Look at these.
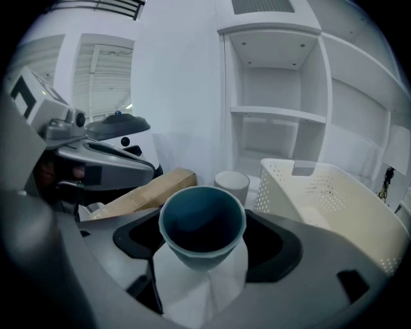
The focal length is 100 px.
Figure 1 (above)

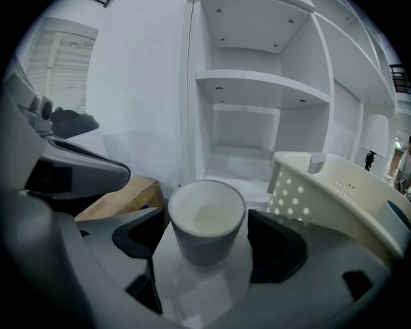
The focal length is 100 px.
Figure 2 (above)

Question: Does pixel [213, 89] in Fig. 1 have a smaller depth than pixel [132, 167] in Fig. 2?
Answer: yes

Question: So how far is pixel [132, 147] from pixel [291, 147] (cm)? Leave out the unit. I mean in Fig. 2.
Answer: 79.4

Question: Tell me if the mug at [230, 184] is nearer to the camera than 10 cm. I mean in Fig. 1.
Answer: no

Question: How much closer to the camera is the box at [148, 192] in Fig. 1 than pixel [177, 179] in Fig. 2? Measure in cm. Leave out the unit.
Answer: 11.9

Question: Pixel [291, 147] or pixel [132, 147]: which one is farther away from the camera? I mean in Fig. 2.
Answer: pixel [132, 147]

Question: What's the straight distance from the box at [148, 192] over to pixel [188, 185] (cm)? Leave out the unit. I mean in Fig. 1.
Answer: 23.7

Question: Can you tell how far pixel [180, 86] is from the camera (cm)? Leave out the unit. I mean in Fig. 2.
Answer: 13.6

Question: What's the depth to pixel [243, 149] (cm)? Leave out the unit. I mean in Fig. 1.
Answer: 49.7

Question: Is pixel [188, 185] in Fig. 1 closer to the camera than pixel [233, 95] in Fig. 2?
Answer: no

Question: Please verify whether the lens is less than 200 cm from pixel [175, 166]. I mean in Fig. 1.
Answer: yes

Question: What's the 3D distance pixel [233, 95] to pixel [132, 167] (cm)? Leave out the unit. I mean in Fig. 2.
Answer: 74.9

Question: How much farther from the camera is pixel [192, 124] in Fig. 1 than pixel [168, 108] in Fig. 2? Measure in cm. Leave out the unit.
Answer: 22.4

